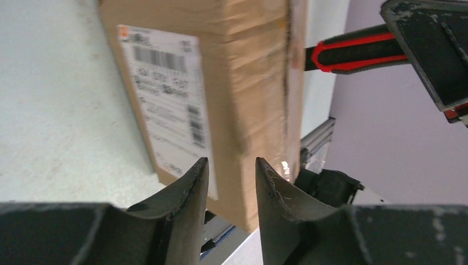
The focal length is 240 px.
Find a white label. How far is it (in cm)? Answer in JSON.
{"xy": [163, 58], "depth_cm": 14.6}
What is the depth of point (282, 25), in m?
0.14
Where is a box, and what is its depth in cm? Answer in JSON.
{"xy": [200, 49], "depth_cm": 12.5}
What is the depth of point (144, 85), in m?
0.17
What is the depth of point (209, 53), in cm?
12.4
